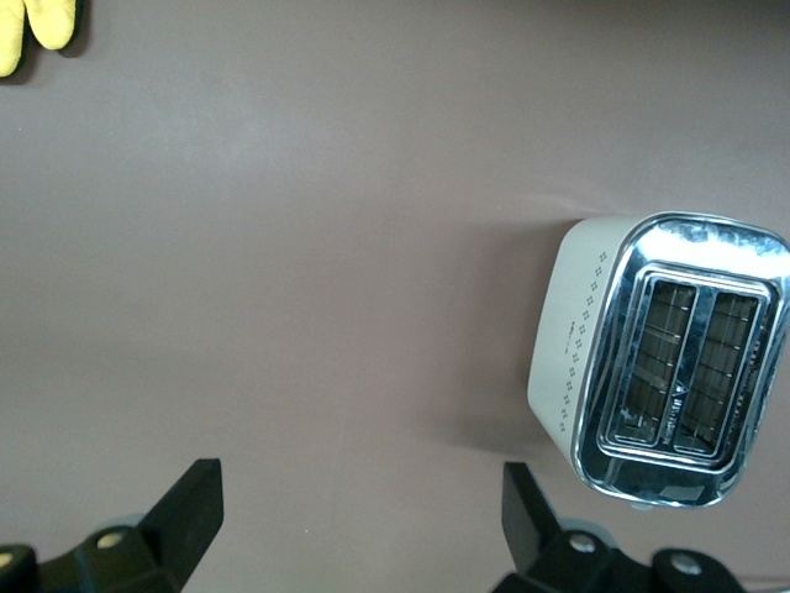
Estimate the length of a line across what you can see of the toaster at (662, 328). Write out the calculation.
Actual size ≈ 24.1 cm
Opposite edges: (618, 495), (693, 213)
Size in the image = √((693 - 618)² + (495 - 213)²) = 292 px
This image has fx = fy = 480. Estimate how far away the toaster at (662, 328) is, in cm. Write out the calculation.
Distance from the camera = focal length × actual size / size in the image = 480 × 24.1 / 292 = 39.6 cm
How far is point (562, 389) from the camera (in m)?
0.448
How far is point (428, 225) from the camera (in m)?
0.551
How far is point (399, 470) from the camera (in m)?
0.592
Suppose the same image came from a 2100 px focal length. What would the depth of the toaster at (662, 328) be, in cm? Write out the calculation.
Distance from the camera = focal length × actual size / size in the image = 2100 × 24.1 / 292 = 173.3 cm
